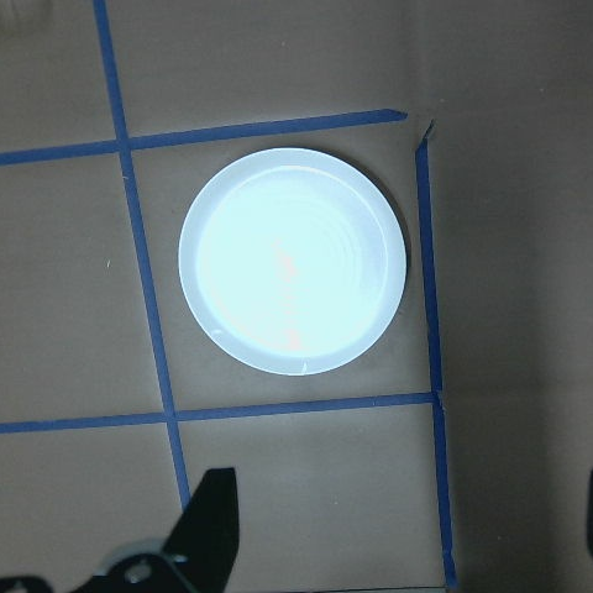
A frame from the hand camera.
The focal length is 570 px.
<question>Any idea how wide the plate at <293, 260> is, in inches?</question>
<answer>The real width of the plate at <293, 260> is roughly 7.4 inches.</answer>
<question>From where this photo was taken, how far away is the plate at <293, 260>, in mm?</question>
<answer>Looking through the camera, the plate at <293, 260> is about 475 millimetres away.</answer>
